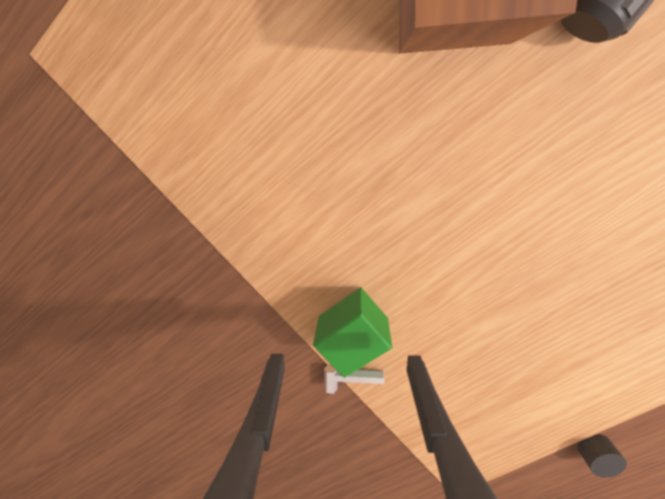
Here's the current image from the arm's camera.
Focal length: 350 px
Input: Work out how far the block at (352, 333) is from the camera's viewpoint. (Unit: millimetres) A rough figure will do.
Output: It's about 162mm away.
Input: At what distance from the camera does the cap at (602, 455) appear, in millimetres? A rough figure will do.
Output: I'd say 200mm.
Input: Distance between the block at (352, 333) and the hex key at (354, 377) please
(Unit: millimetres) A rough figure will do.
Output: My estimate is 50mm.
Input: Camera-to-hex key at (354, 377) range, in millimetres? A rough figure will do.
Output: 199mm.
Input: If you measured straight from point (49, 102) to the cap at (602, 455) with a ruler, what would you get, in millimetres? A rough figure will do.
Output: Estimated: 348mm.
